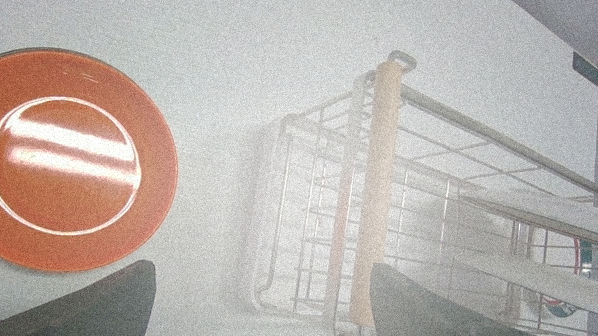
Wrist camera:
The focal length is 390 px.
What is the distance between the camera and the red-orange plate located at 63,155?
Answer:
I'd estimate 28.2 centimetres.
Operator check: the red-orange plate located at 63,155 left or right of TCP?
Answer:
Easy: left.
